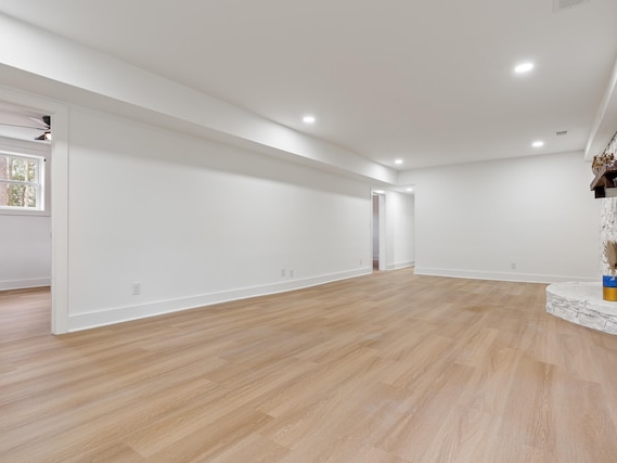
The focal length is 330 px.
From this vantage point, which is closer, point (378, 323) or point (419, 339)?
point (419, 339)

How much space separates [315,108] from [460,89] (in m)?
1.76

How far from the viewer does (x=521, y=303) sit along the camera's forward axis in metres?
4.62

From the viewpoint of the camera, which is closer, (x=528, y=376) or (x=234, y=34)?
(x=528, y=376)

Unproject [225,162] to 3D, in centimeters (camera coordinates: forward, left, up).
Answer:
(482, 119, 99)

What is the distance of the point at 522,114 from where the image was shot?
14.6ft

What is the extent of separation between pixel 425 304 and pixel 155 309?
348cm

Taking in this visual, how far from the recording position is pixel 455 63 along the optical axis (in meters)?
3.16

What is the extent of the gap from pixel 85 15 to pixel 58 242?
2007 millimetres

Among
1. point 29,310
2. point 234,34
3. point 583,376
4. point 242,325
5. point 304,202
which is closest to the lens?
point 583,376

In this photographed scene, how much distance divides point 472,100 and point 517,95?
0.49 meters

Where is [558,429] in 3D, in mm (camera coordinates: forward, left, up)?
(1608, -1227, -971)

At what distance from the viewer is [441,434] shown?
1594 mm

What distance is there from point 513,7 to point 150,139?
3763mm

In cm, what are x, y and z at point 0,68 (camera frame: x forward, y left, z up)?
(269, 242, 128)

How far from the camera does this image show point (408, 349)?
110 inches

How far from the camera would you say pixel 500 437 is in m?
1.56

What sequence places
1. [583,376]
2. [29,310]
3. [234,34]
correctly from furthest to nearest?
[29,310]
[234,34]
[583,376]

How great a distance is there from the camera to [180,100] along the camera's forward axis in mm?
3751

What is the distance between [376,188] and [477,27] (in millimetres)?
5941

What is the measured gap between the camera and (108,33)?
2.82m

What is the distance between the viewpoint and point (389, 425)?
1.67 meters

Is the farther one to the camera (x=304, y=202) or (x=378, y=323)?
(x=304, y=202)
